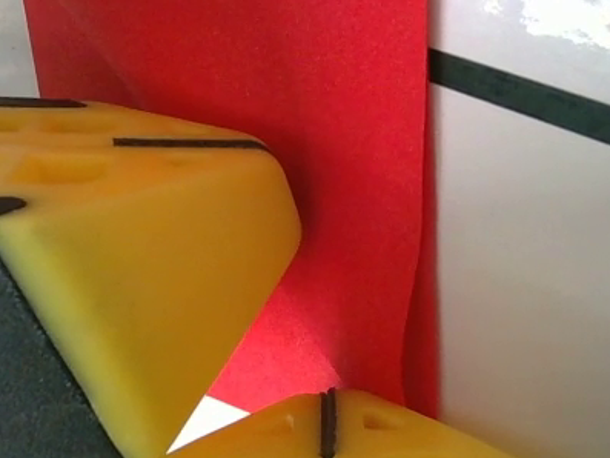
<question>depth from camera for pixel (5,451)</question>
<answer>~2.6 inches</answer>
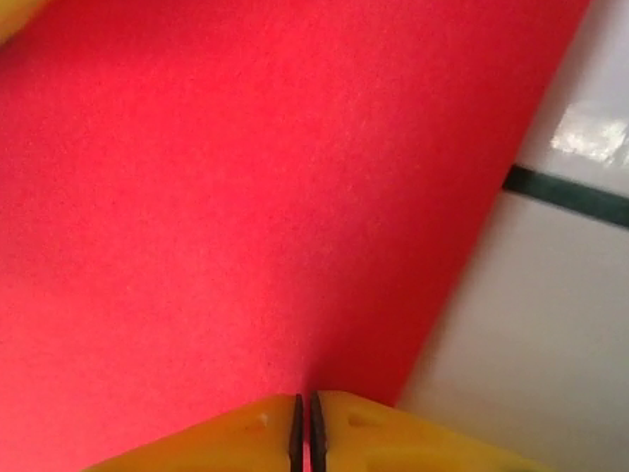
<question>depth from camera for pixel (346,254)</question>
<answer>~3.4 inches</answer>
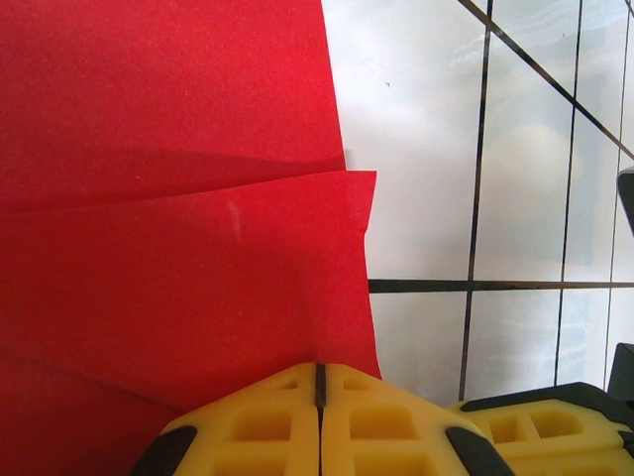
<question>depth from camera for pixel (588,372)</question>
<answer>~9.8 inches</answer>
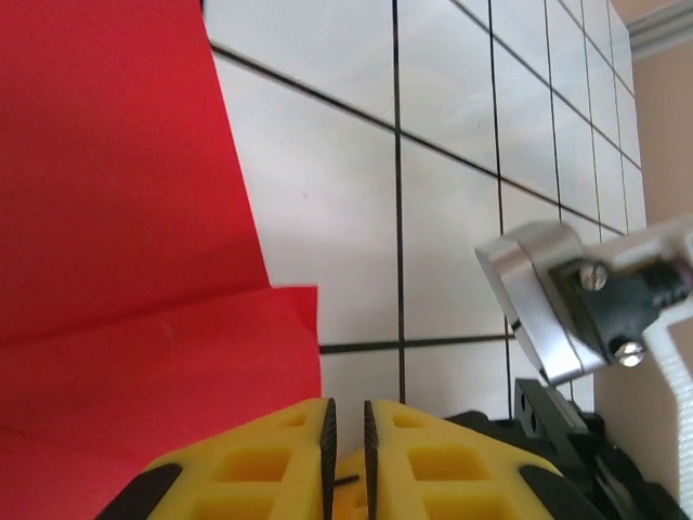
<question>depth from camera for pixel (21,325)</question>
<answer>~3.9 inches</answer>
